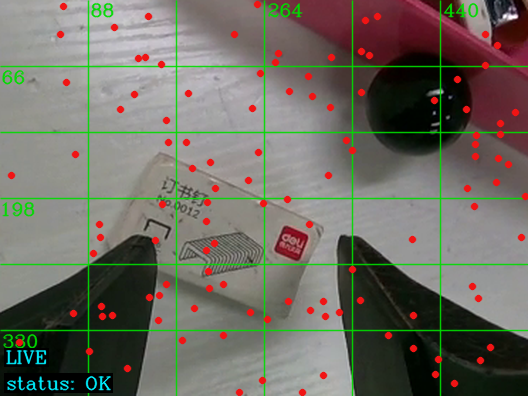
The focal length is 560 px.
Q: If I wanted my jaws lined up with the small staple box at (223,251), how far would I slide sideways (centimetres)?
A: 0.7 to the left
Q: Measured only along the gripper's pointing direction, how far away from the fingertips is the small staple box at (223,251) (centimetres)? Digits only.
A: 0.9
